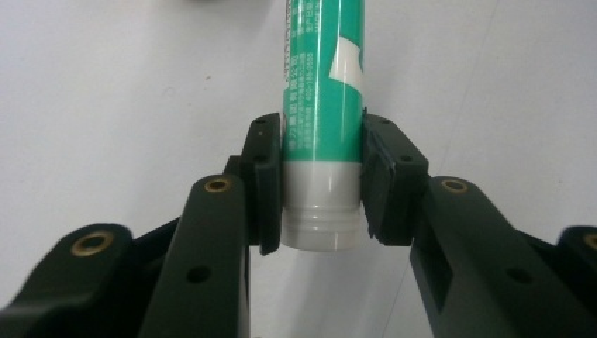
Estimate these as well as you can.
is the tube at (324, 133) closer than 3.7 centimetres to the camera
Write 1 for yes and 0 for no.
0

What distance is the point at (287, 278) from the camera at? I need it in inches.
About 6 inches.

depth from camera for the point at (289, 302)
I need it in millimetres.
About 151 millimetres.

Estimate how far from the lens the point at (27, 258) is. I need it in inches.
About 7 inches.

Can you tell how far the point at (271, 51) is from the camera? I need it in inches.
About 7 inches.

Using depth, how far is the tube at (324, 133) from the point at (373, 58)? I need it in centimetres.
About 12 centimetres.

